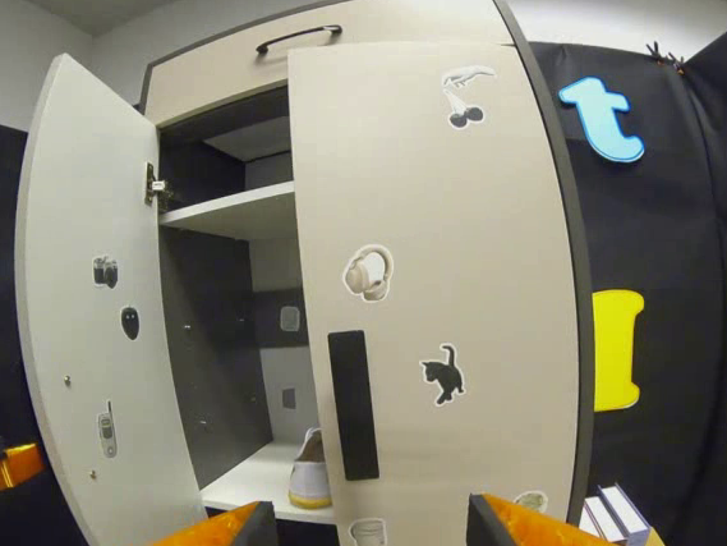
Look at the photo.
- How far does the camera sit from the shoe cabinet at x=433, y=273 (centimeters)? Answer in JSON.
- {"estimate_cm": 38.5}
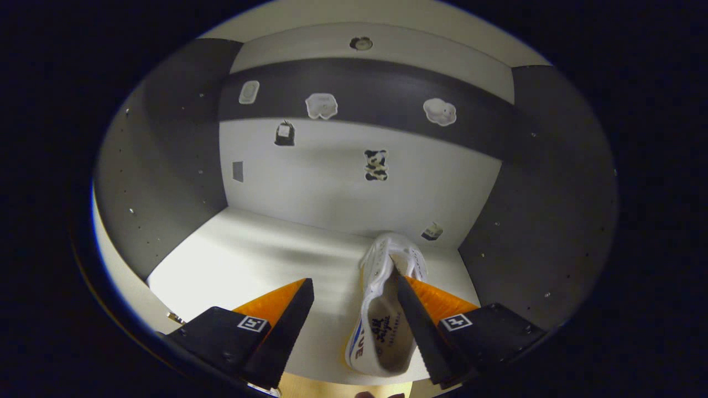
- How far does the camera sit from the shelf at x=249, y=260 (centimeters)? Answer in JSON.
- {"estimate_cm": 21.2}
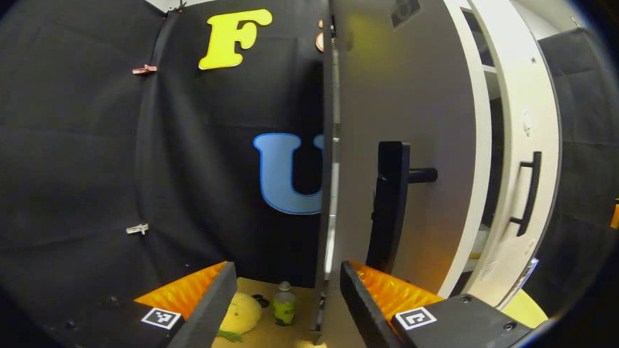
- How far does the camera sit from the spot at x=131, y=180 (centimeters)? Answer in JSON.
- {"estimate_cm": 64.9}
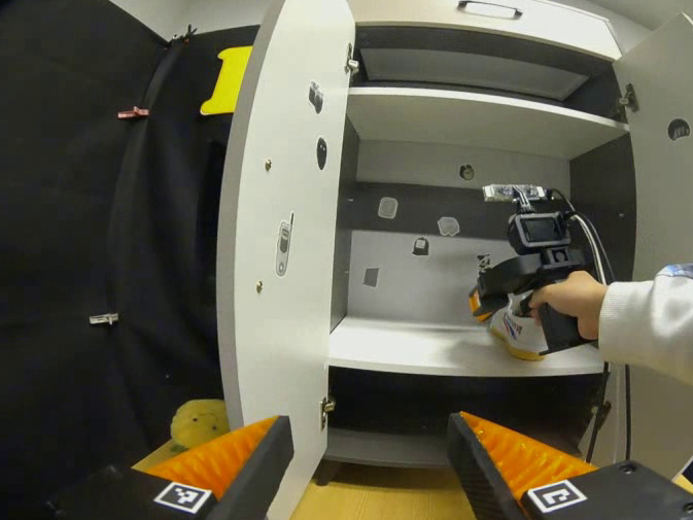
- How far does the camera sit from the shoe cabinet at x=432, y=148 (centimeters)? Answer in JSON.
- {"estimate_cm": 68.7}
